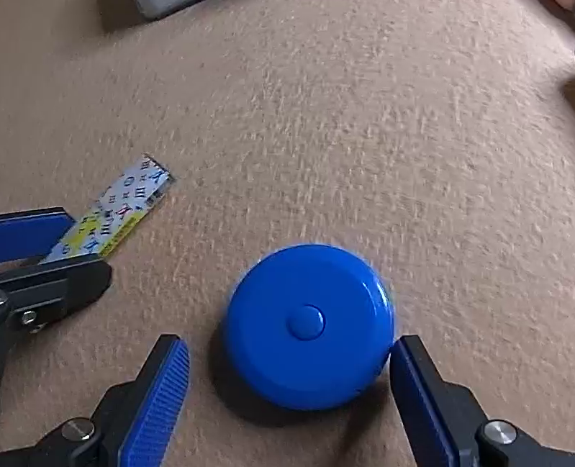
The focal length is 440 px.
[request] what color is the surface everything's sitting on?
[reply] Tan / light brown
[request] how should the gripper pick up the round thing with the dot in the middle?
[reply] Centre the fingers on opposite sides of its rim and close gently, since the smooth surface could slip.
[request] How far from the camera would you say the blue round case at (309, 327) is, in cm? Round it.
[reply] The camera depth at the blue round case at (309, 327) is 12 cm.
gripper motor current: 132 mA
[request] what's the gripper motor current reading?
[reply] 132 mA
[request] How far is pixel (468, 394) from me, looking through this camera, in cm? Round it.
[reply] From where the picture was taken, pixel (468, 394) is about 9 cm away.
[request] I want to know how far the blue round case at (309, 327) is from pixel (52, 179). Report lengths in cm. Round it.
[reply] The estimated distance from pixel (52, 179) to the blue round case at (309, 327) is 14 cm.
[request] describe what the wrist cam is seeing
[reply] A round, glossy disc-shaped object with a small raised dot in its centre sits on a plain surface near the gripper fingers, with a small patterned strip and other partly visible items around the edges.
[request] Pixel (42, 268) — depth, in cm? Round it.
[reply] The camera sees pixel (42, 268) at a depth of 13 cm.
